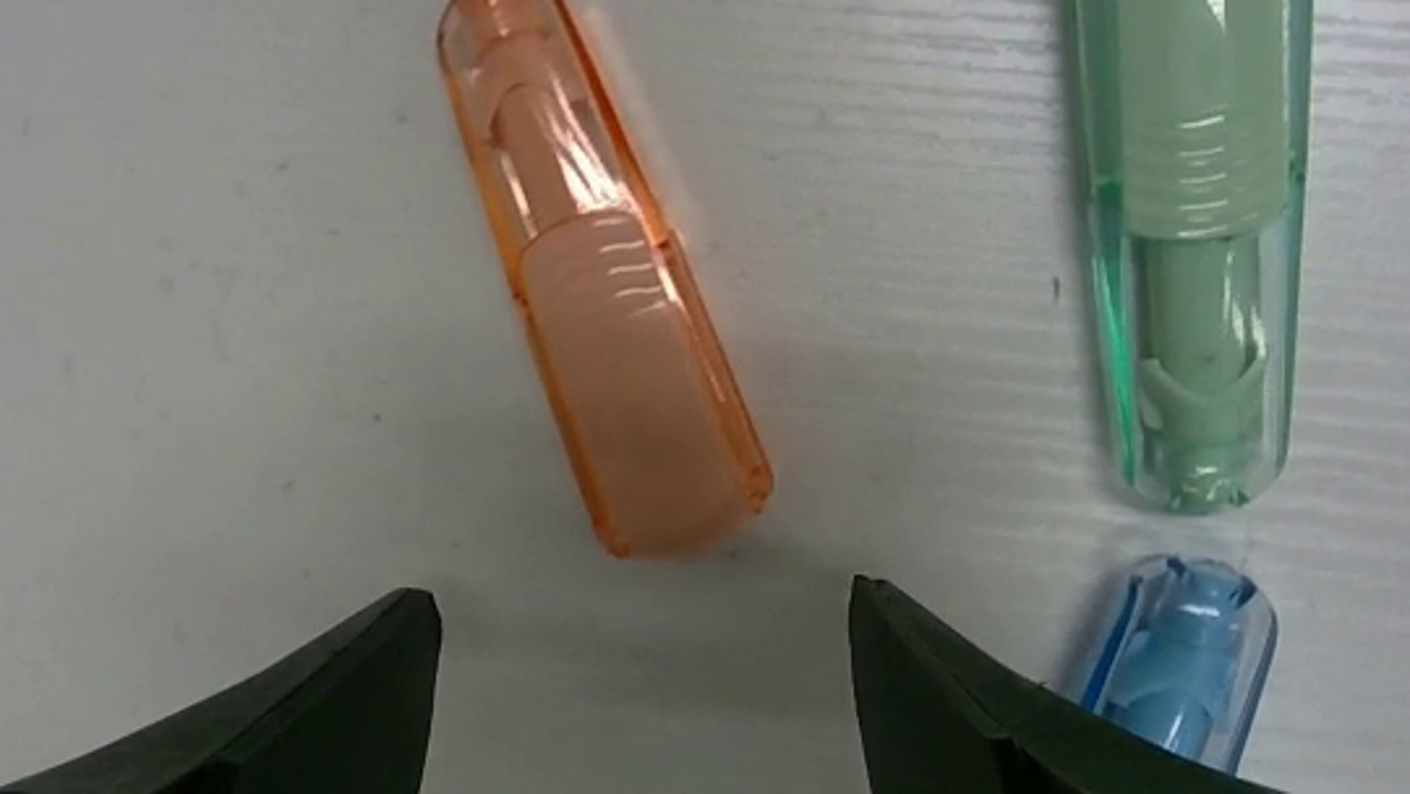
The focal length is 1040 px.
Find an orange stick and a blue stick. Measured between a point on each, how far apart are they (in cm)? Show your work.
Orange stick: at (601, 377), depth ≈ 14.3 cm
Blue stick: at (1173, 662), depth ≈ 13.6 cm
Difference across the image ≈ 8.5 cm
Depth difference = 14.3 − 13.6 = 0.7 cm
Straight-line distance = √(difference across the image² + depth difference²) = √(8.5² + 0.7²) = 8.5 cm
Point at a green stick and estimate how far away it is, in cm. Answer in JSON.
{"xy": [1189, 178], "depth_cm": 12.3}
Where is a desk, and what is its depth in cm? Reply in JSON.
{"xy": [155, 231], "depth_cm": 16.5}
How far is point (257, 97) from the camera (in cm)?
15.7
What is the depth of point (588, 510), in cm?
15.2
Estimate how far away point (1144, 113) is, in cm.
12.3
